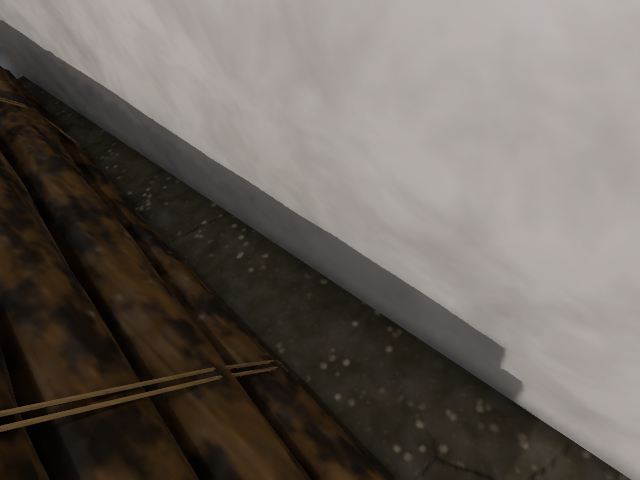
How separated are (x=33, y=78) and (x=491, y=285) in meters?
1.37

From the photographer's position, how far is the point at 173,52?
0.54 m

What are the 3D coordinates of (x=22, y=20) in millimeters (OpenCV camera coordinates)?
(-612, -452, 903)

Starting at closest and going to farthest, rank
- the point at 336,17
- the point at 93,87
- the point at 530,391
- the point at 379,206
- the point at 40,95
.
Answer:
the point at 336,17, the point at 379,206, the point at 530,391, the point at 93,87, the point at 40,95

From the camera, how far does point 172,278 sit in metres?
0.65

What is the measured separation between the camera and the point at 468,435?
54.6 cm

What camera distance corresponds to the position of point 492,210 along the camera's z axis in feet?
1.14

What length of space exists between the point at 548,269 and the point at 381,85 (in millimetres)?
197

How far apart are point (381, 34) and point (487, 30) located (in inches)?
3.08

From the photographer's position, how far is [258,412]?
0.45 metres

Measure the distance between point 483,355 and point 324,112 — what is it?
0.34 m

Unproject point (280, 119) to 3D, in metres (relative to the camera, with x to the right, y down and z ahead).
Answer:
(-0.043, -0.130, 0.473)

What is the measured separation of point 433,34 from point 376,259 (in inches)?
12.33

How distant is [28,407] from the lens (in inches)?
12.19

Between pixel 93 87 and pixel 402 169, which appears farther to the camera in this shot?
pixel 93 87

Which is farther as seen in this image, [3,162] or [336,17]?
[3,162]

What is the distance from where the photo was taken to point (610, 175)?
26.0 centimetres

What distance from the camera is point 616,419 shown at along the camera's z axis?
431mm

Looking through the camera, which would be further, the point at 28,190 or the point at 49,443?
the point at 28,190

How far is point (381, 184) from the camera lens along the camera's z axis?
0.43 metres

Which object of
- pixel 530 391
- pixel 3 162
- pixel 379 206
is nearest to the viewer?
pixel 379 206

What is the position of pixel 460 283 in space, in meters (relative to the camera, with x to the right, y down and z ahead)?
(0.145, 0.045, 0.454)

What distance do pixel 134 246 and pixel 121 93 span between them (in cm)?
34.0
